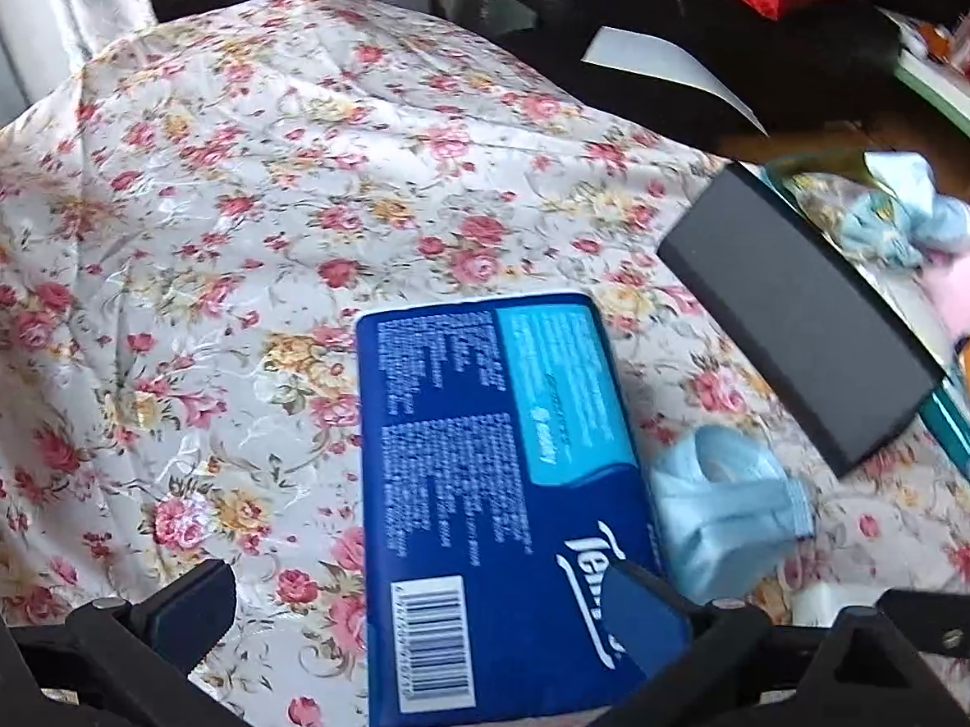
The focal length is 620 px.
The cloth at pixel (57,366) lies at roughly 27.8 centimetres from the camera.
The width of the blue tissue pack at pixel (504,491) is 8.6 centimetres.
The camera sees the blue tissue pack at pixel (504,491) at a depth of 18.0 centimetres.
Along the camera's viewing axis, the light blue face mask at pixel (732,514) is 17.7 centimetres out.
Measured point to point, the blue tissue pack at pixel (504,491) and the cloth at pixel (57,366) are 24.0 centimetres apart.
